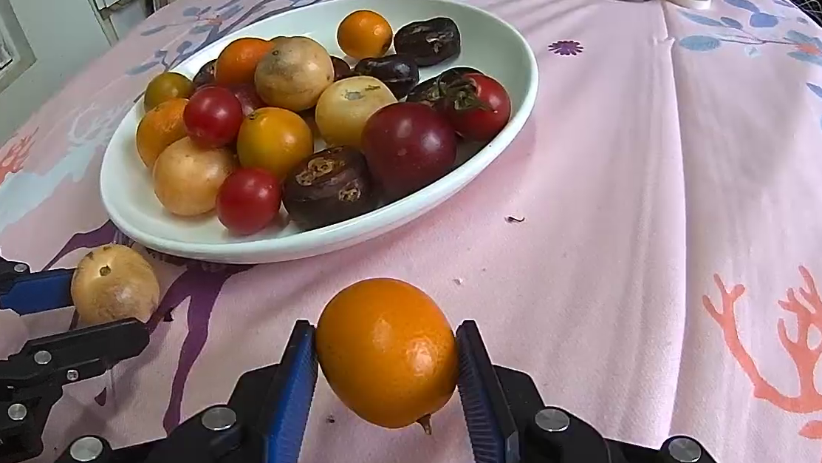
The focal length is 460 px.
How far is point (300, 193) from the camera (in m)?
0.19
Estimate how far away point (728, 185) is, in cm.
17.3
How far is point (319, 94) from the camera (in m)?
0.23
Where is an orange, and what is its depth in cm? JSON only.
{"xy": [388, 350], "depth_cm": 10.5}
